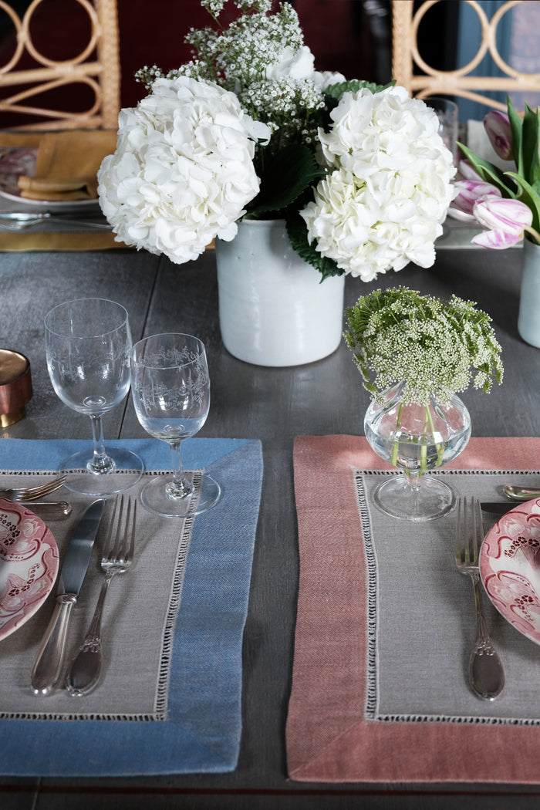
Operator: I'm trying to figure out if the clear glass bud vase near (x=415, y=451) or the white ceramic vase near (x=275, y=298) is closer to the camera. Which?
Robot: The clear glass bud vase.
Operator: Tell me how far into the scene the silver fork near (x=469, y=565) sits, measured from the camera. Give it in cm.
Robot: 107 cm.
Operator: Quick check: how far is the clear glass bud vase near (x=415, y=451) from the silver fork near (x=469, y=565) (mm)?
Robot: 115 mm.
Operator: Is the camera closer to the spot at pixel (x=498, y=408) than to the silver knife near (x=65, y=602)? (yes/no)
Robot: No.
